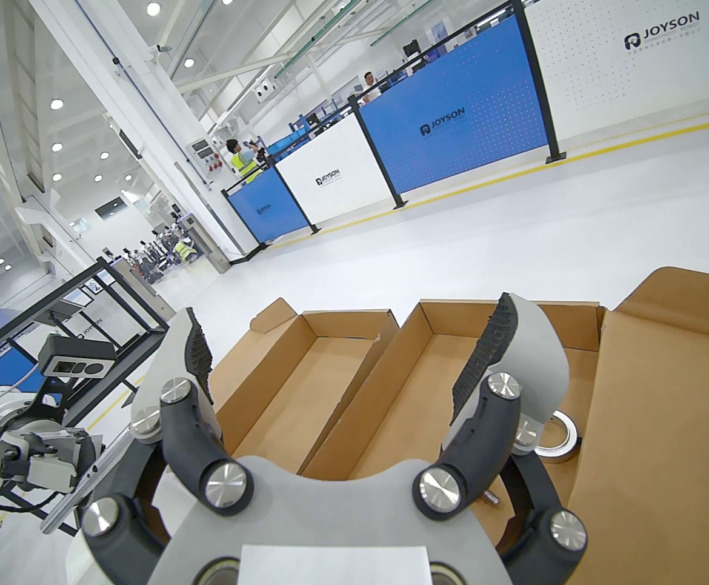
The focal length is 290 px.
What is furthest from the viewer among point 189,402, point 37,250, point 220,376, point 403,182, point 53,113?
point 37,250

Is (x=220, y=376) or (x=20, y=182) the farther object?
(x=20, y=182)

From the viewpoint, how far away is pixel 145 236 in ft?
16.56

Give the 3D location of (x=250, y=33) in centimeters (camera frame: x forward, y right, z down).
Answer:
(446.6, -170.6, -418.9)

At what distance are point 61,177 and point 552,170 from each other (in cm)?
691.1

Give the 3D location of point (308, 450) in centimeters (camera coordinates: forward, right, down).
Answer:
(39.8, -7.0, 21.9)

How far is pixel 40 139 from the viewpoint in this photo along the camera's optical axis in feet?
12.80

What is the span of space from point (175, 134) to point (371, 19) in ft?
10.57

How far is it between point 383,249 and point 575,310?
2192 millimetres

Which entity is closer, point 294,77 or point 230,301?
point 230,301

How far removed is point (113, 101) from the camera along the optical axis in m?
3.19

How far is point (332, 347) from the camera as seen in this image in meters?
0.56

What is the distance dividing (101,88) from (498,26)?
417.5 cm

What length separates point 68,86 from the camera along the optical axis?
360.2 centimetres

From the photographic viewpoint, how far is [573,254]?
1410 mm

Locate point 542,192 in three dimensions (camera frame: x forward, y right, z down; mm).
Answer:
(1972, 1248, -668)

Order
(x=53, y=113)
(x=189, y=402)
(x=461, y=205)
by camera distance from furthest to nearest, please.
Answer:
(x=53, y=113), (x=461, y=205), (x=189, y=402)

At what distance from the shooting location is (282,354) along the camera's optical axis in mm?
544

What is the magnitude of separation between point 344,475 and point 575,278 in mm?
1394

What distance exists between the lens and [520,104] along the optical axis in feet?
7.32

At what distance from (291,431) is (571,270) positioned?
144.0cm

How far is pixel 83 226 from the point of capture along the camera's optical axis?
4.55 meters

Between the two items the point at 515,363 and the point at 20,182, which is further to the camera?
the point at 20,182
